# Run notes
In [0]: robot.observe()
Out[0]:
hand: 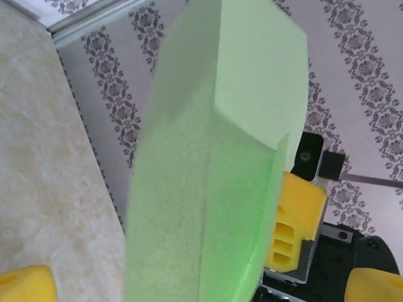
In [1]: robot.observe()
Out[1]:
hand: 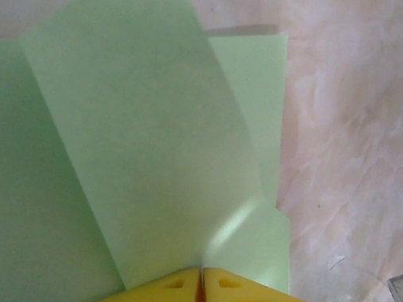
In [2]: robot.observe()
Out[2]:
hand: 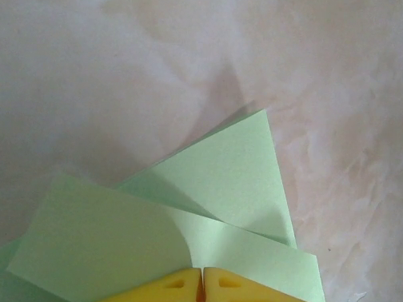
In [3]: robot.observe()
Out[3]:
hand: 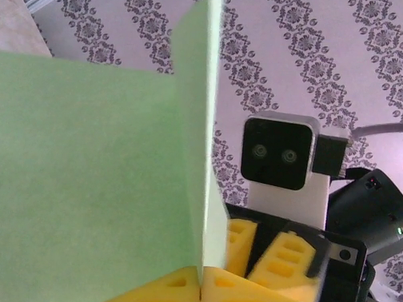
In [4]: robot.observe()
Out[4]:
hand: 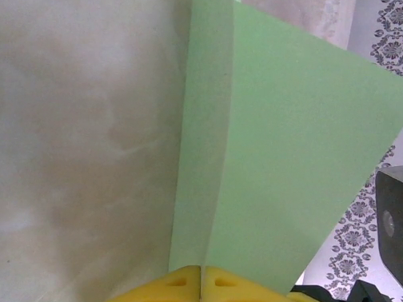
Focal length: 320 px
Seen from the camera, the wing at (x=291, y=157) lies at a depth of 0.086 meters.
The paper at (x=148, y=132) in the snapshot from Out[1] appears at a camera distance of 0.071 meters.
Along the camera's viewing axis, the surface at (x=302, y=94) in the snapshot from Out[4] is 0.081 meters out.
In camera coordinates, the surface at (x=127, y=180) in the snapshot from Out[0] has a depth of 0.752 meters.
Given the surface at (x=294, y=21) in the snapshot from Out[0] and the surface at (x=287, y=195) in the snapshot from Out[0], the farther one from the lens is the surface at (x=294, y=21) in the snapshot from Out[0].
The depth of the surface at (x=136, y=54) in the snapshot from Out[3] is 0.699 meters.
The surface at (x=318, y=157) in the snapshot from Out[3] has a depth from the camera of 0.181 meters.
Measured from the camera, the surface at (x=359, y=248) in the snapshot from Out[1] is 0.168 meters away.
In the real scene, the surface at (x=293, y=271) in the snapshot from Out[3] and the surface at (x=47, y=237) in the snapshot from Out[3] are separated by 0.124 meters, point to point.
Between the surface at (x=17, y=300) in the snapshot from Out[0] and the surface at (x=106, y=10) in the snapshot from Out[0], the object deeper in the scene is the surface at (x=106, y=10) in the snapshot from Out[0].
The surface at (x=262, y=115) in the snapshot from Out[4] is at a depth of 0.084 meters.
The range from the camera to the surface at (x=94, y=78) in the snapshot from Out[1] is 0.061 meters.
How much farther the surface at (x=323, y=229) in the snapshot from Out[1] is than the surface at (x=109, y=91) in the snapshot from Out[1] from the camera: 0.072 meters.
